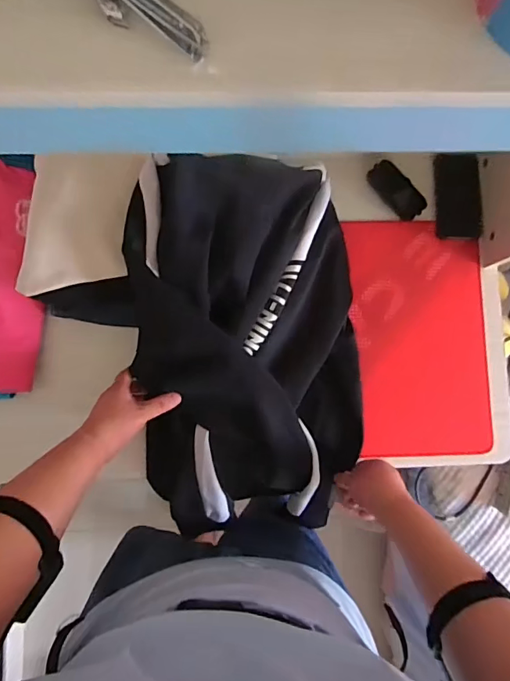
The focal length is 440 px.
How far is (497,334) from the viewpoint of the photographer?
2.443ft

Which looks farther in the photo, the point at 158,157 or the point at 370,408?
the point at 370,408

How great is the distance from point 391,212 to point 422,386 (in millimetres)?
299

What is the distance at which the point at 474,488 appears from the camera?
96.7cm

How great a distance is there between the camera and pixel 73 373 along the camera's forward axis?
754 millimetres

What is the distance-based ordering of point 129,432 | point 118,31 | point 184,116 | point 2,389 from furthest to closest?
point 2,389, point 129,432, point 184,116, point 118,31

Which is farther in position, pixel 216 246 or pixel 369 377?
pixel 369 377

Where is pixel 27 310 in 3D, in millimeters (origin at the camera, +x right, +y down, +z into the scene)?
(-363, -50, 702)

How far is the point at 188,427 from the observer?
0.666 m

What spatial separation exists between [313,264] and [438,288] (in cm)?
22.9

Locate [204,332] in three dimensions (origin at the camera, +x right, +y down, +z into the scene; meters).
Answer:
(-0.072, -0.013, 0.627)

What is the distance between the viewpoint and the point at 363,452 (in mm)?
720

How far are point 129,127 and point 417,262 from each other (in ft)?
1.627

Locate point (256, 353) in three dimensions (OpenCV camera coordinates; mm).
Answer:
(2, 17, 654)

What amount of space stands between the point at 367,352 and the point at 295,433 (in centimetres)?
19.3

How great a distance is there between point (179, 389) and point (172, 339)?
0.244 feet

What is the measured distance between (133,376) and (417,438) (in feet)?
1.528

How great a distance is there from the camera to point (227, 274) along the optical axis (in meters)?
0.608

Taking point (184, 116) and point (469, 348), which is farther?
point (469, 348)

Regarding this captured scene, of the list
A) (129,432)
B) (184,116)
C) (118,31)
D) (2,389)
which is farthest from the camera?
(2,389)

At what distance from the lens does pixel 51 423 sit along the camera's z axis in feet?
2.472

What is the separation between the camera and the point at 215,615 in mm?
372

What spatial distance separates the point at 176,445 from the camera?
683 millimetres
